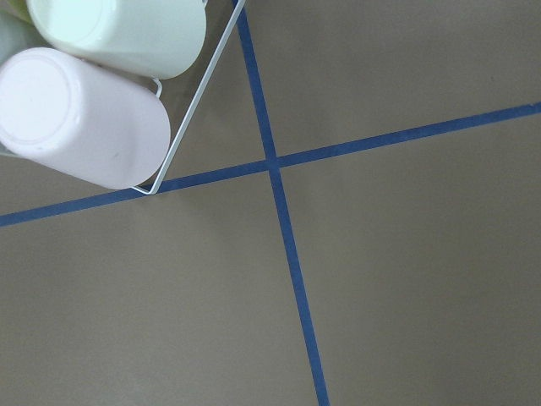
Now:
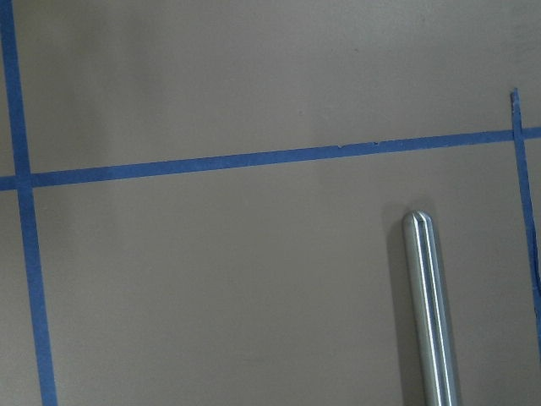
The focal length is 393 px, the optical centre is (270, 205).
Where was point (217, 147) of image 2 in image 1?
[421, 118]
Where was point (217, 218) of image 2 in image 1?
[426, 179]
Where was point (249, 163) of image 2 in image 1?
[450, 129]
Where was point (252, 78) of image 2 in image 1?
[445, 54]
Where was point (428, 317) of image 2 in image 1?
out of view
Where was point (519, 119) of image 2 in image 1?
out of view
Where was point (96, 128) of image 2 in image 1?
[322, 114]
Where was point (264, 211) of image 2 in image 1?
[466, 169]
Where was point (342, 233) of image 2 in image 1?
out of view
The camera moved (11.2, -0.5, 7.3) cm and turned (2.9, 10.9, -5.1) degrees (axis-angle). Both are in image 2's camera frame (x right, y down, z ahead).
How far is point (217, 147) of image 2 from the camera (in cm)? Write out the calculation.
Match in image 1: (421, 118)
Lens distortion: small
Corrected for the turn = (421, 118) rotated by (-2.9, -10.9, 5.1) degrees = (345, 152)
Disparity in x = 345 - 217 = 128 px
Pixels from centre = 345 - 270 = 75 px
Depth = (focal length × move right - pixels from centre × move ahead) / disparity = (393 × 11.2 - 75 × 7.3) / 128 = (4401.6 - 547.5) / 128 = 3854.1 / 128 = 30.1 cm
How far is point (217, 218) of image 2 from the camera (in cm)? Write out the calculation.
Match in image 1: (426, 179)
Lens distortion: small
Corrected for the turn = (426, 179) rotated by (-2.9, -10.9, 5.1) degrees = (345, 210)
Disparity in x = 345 - 217 = 128 px
Pixels from centre = 345 - 270 = 75 px
Depth = (focal length × move right - pixels from centre × move ahead) / disparity = (393 × 11.2 - 75 × 7.3) / 128 = (4401.6 - 547.5) / 128 = 3854.1 / 128 = 30.1 cm
